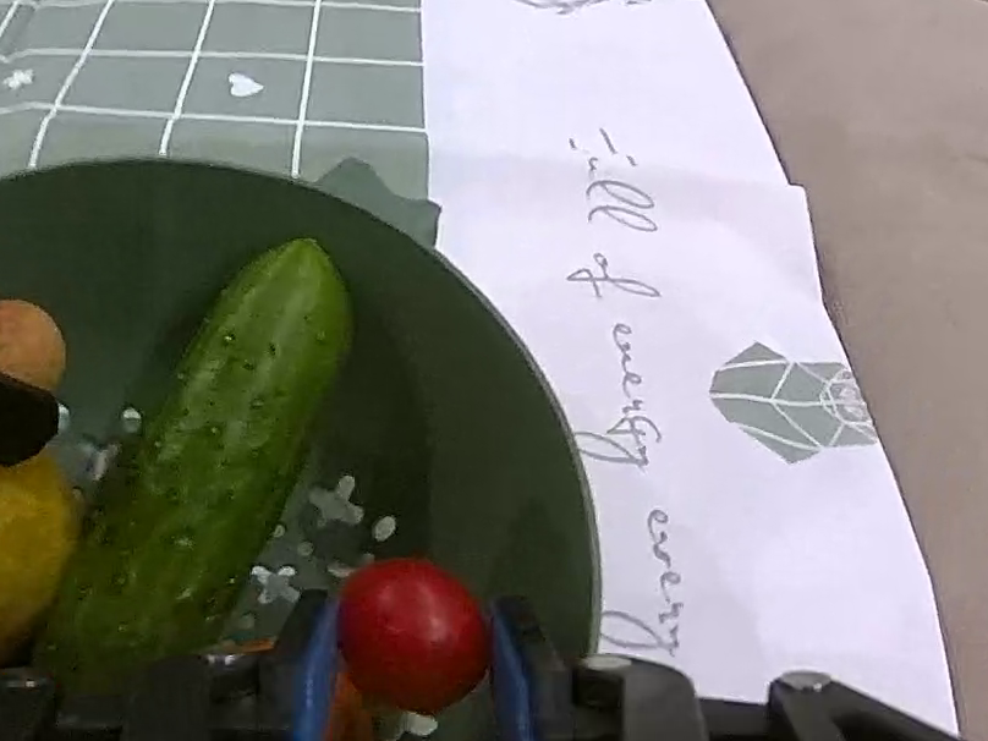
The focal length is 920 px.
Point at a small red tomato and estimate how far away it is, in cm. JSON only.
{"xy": [413, 638], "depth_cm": 14.0}
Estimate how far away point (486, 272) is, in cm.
30.8
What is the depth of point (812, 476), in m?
0.273
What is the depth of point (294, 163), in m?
0.324
